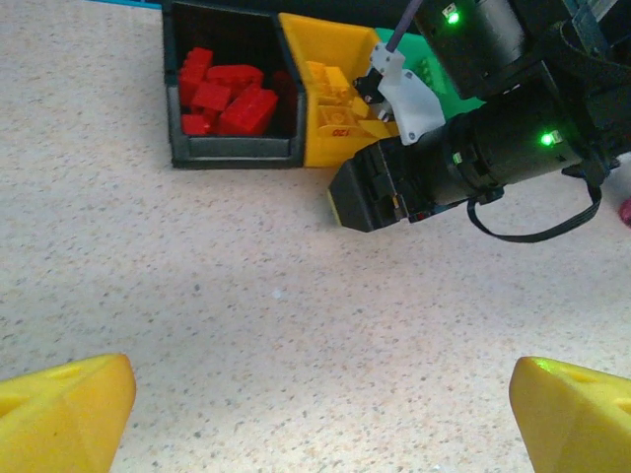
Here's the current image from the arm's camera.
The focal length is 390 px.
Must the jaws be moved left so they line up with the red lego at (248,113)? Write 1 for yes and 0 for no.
1
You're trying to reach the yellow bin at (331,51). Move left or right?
right
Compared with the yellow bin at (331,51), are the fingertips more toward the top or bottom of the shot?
bottom
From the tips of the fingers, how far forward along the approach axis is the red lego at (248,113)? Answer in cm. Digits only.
30.6
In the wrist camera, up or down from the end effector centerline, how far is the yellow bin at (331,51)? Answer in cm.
6.1 up
